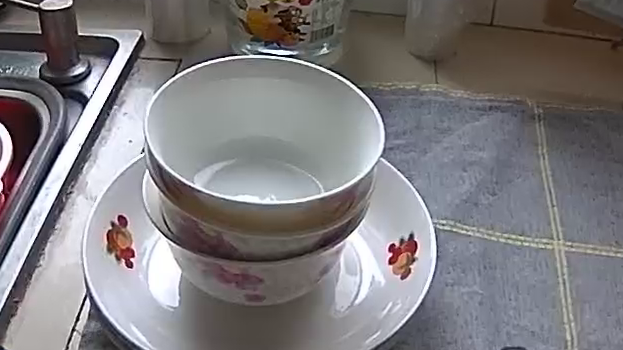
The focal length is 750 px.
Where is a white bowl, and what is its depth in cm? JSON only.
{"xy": [252, 143], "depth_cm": 37.6}
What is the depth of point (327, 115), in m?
0.368
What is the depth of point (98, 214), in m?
0.398
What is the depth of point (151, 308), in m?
0.368
